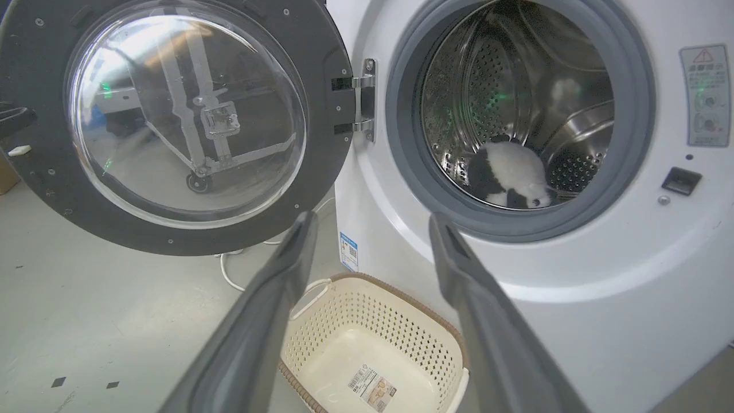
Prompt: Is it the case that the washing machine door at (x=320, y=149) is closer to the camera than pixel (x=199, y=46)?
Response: no

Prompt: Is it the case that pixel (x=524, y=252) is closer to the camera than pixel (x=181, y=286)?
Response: yes

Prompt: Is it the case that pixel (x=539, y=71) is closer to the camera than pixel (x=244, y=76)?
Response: no

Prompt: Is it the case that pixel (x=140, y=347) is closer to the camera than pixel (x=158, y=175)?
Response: no

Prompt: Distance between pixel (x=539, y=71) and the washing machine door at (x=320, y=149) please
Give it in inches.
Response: 20.3 inches

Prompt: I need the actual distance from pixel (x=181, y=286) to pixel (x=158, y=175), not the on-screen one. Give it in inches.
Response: 20.7 inches

